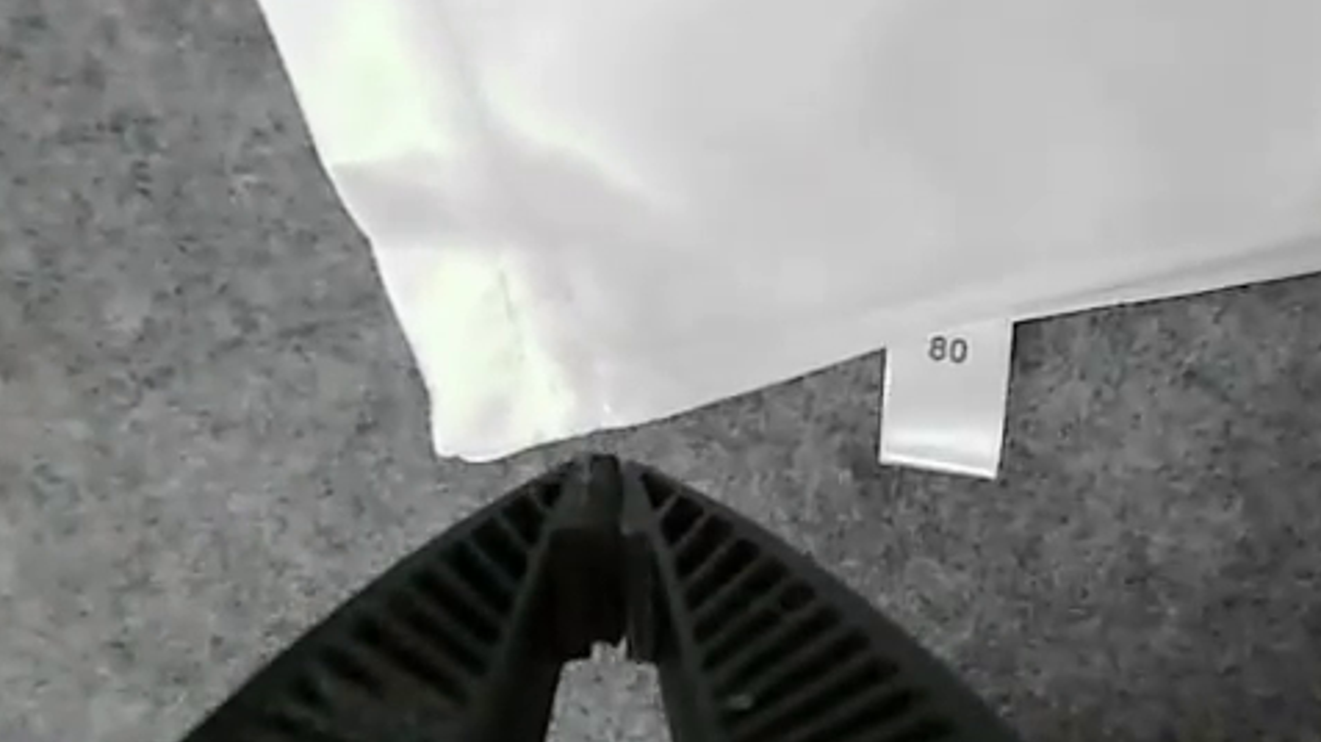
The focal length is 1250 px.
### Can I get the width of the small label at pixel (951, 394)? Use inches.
~0.6 in

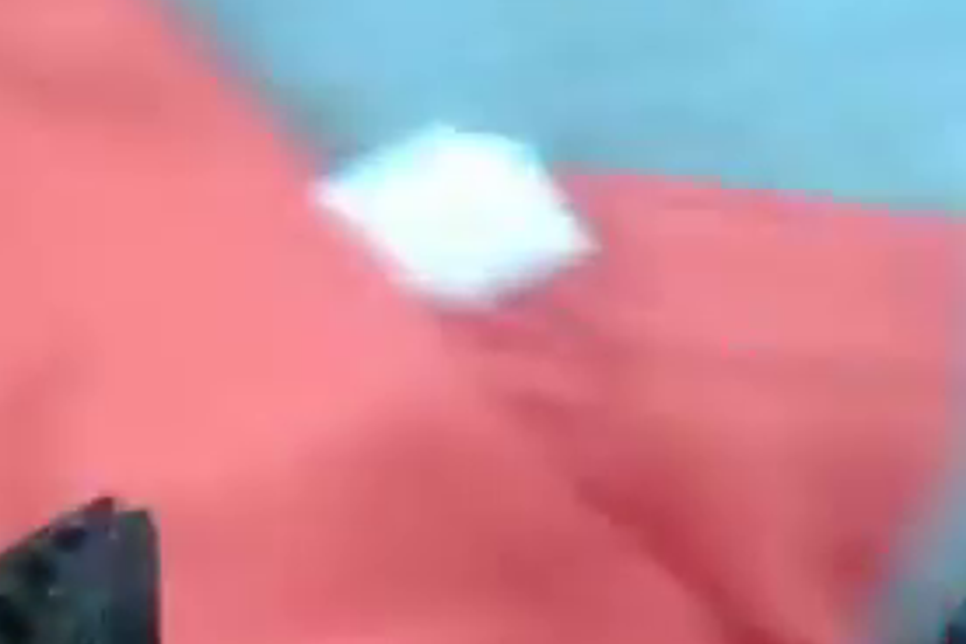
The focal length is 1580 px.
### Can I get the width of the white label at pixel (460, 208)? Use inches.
~0.8 in

